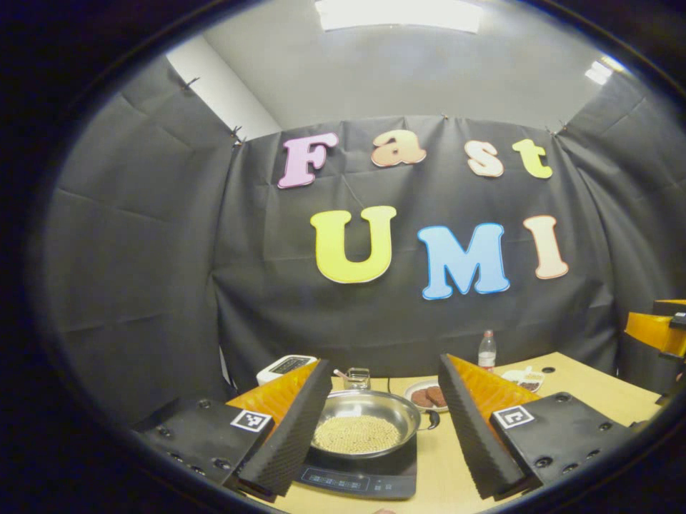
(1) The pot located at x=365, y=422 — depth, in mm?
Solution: 430mm
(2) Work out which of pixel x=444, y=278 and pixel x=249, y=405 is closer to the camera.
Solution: pixel x=249, y=405
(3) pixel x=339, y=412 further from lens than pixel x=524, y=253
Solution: no
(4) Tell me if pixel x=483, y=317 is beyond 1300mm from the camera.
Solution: no
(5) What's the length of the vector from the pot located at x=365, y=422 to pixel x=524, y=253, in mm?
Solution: 905mm
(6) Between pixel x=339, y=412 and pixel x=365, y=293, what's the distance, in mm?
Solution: 503mm
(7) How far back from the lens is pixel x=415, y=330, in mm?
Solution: 797mm
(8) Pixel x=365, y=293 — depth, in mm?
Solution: 850mm
